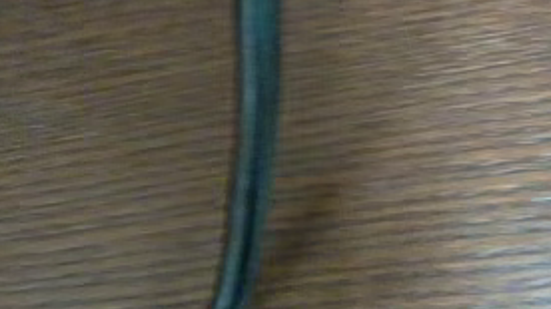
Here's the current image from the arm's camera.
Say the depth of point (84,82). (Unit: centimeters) 12 centimeters
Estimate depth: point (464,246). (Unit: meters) 0.11 meters
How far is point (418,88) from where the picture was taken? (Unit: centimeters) 11 centimeters
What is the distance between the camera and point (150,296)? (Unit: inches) 5 inches
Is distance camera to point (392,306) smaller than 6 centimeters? nope
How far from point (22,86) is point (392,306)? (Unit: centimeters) 8 centimeters
